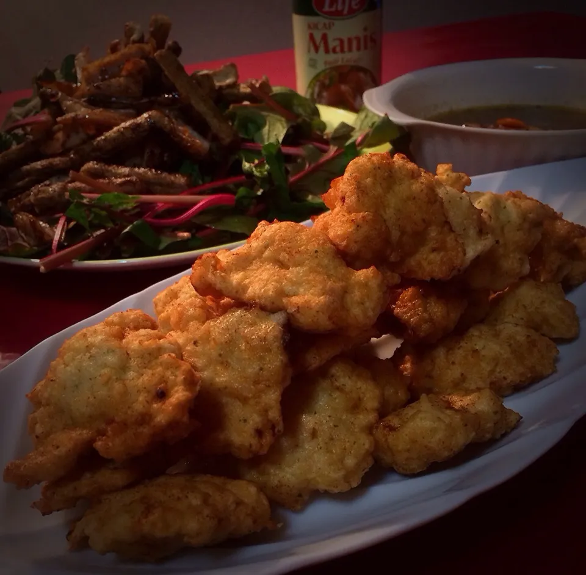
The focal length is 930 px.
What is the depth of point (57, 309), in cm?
41.7
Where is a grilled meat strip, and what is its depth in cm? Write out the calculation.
Location: (58, 191)
Edge pixels: (8, 205), (140, 182)
Apparent size = √((140 - 8)² + (205 - 182)²) = 134 px
Physical size ≈ 7.2 cm
Depth = focal length × physical size / apparent size = 930 × 7.2 / 134 = 50.0 cm
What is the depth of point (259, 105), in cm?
57.3
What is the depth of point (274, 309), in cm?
29.6
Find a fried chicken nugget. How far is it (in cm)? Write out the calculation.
Location: (171, 516)
Edge pixels: (69, 533), (267, 502)
Apparent size = √((267 - 69)² + (533 - 502)²) = 200 px
Physical size ≈ 5.8 cm
Depth = focal length × physical size / apparent size = 930 × 5.8 / 200 = 27.0 cm
